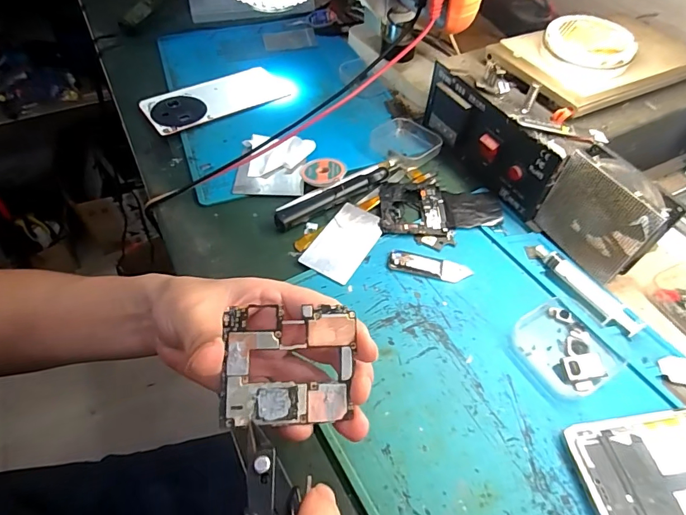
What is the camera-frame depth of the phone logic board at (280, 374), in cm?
21.5
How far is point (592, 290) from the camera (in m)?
0.333
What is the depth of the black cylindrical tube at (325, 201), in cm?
40.2
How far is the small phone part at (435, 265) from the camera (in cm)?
35.5
